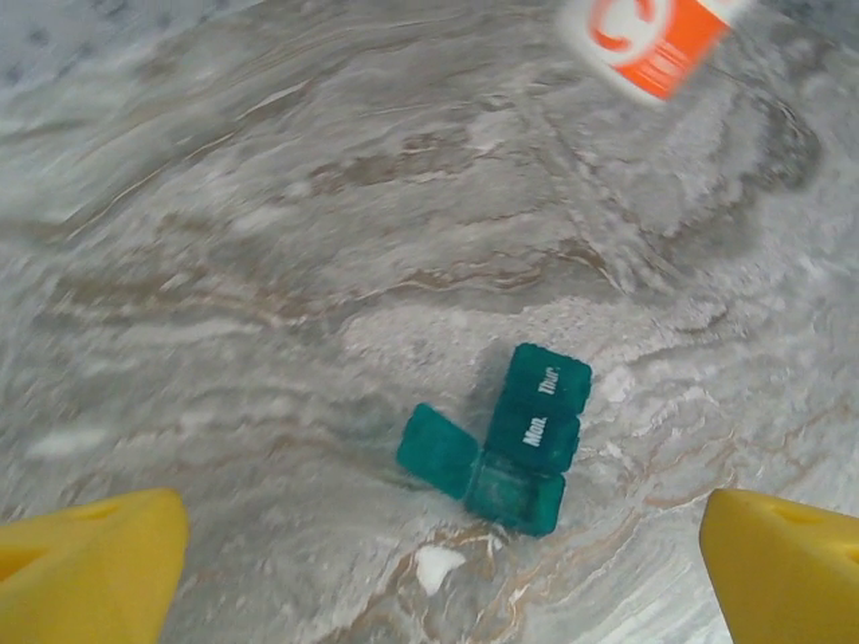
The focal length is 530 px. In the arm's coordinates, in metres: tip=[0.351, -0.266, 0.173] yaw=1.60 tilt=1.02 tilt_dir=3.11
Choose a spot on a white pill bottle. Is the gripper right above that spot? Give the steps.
White pill bottle: at (646, 46)
Going straight down, the gripper lands at: (414, 602)
Error right in the picture ≈ 0.058 m
Error up in the picture ≈ 0.124 m
Picture right, in the arm's axes = (cos(yaw), sin(yaw)) = (cos(1.60), sin(1.60)) = (-0.029, 1.000)
Picture up, in the arm's axes = (-sin(yaw), cos(yaw)) = (-1.000, -0.029)
Move = error right × picture right + error up × picture up = 0.058 × (-0.029, 1.000) + 0.124 × (-1.000, -0.029) = (-0.126, 0.054) m
Goal = tip + move = (0.351, -0.266) + (-0.126, 0.054) = (0.225, -0.212) m
Distance to move = √((-0.126)² + 0.054²) = 0.137 m
Lined up (within 0.02 m)? 0.137 ≥ 0.02, so no
